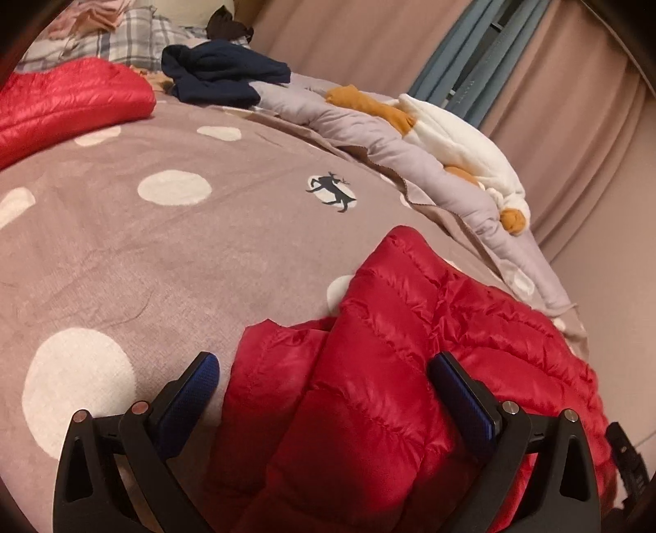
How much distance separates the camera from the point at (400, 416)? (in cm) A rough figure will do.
about 8 cm
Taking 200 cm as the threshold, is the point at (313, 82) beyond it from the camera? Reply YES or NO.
NO
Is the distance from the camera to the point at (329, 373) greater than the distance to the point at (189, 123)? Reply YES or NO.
NO
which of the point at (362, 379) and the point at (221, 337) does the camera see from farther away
the point at (221, 337)
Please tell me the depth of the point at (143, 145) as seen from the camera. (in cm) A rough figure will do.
about 20 cm
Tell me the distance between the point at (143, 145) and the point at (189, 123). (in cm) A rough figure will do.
about 12 cm
